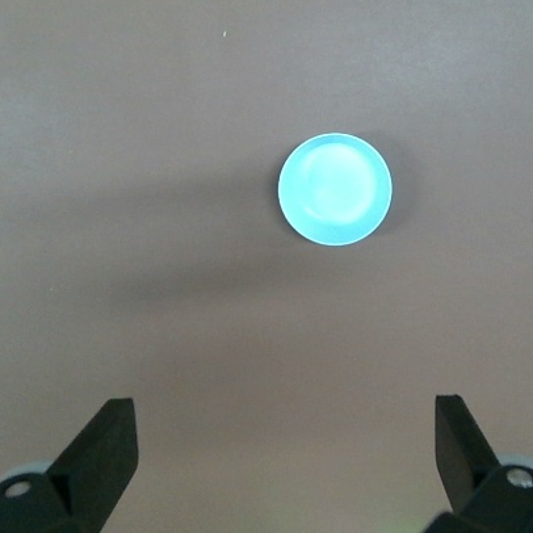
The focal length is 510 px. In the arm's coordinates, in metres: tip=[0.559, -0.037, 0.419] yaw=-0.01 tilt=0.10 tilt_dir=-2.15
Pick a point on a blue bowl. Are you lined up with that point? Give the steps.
Blue bowl: pixel (335, 181)
Going straight down, the gripper lands at: (326, 198)
Offset right in the picture ≈ 0.010 m
Offset up in the picture ≈ 0.018 m
Picture right, in the arm's axes = (cos(yaw), sin(yaw)) = (cos(-0.01), sin(-0.01)) = (1.000, -0.010)
Picture up, in the arm's axes = (-sin(yaw), cos(yaw)) = (0.010, 1.000)
Move = offset right · picture right + offset up · picture up = 0.010 · (1.000, -0.010) + 0.018 · (0.010, 1.000) = (0.010, 0.018) m
Target = tip + move = (0.559, -0.037) + (0.010, 0.018) = (0.569, -0.019) m
Distance to move = √(0.010² + 0.018²) = 0.021 m
Lined up (within 0.02 m)? 0.021 ≥ 0.02, so no
